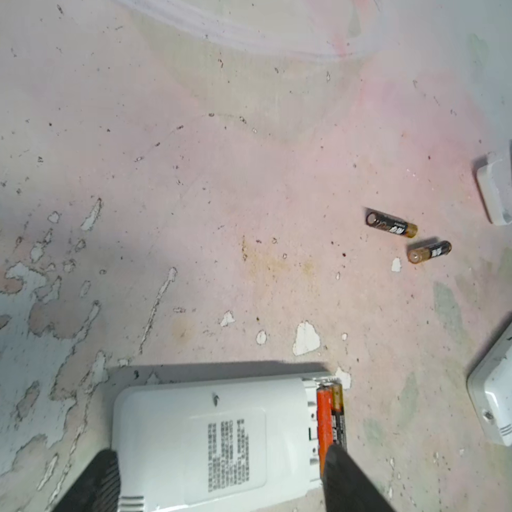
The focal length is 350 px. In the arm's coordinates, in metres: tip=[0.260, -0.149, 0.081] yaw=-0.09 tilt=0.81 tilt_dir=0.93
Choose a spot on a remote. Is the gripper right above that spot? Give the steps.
Remote: pixel (206, 433)
Where the gripper would land: (143, 418)
Offset right in the image ≈ 0.028 m
Offset up in the image ≈ -0.008 m
Image right, in the arm's axes = (cos(yaw), sin(yaw)) = (cos(-0.09), sin(-0.09)) = (0.996, -0.090)
Image up, in the arm's axes = (-sin(yaw), cos(yaw)) = (0.090, 0.996)
Move = offset right * image right + offset up * image up = 0.028 * (0.996, -0.090) + (-0.008) * (0.090, 0.996) = (0.027, -0.010) m
New position = tip + move = (0.260, -0.149) + (0.027, -0.010) = (0.287, -0.159) m
Distance to move = sqrt(0.027^2 + (-0.010)^2) = 0.029 m
Lined up (within 0.02 m)? 0.029 >= 0.02, so no
